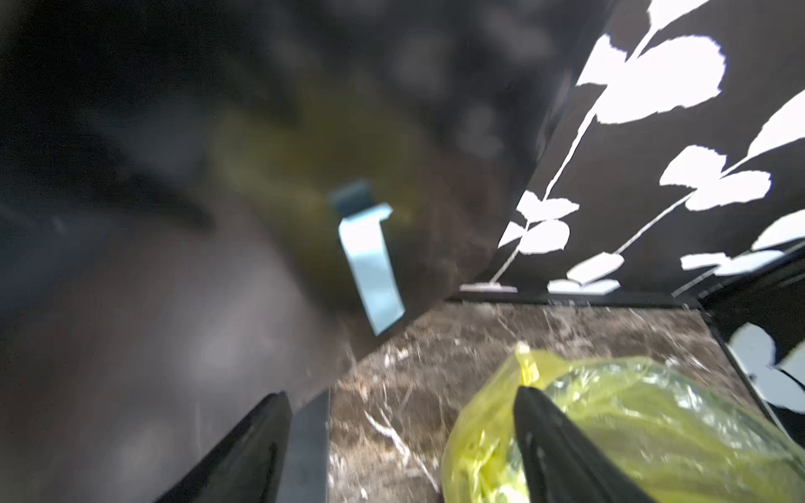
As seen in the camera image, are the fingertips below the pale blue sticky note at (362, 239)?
Yes.
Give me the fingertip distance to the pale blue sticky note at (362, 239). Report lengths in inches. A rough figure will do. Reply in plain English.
3 inches in a straight line.
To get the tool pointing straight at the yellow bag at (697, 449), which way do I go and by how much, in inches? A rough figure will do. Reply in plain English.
The move is 9 inches right and 6 inches down.
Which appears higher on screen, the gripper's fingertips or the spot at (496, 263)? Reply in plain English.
The spot at (496, 263) is higher in the camera image.
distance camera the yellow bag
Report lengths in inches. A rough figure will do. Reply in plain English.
Around 9 inches.
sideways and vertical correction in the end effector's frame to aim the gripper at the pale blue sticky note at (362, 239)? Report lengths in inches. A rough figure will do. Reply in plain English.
The in-plane displacement from the gripper axis to the pale blue sticky note at (362, 239) amounts to 1 inch left and 1 inch up.
